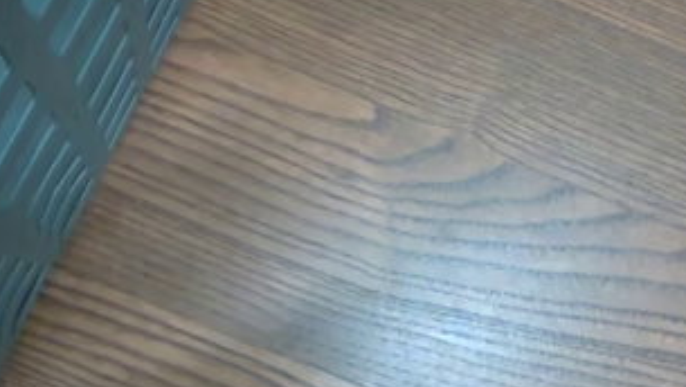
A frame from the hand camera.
Give me the depth of the spot at pixel (468,304). A rough figure will do. Spell it out.

Thirty-three centimetres.

distance camera the spot at pixel (147,113)
A rough figure will do. Spell it out.

Thirty-three centimetres.

What is the distance between the camera and the spot at pixel (255,217)? A rough figure will do. Spell it out.

Thirty-three centimetres.

Taking depth into account, what's the distance between the spot at pixel (147,113) and the spot at pixel (468,304)? A rough figure will do. Spell it out.

Seventeen centimetres.

i need the depth for the spot at pixel (113,302)
A rough figure will do. Spell it out.

Thirty-two centimetres.

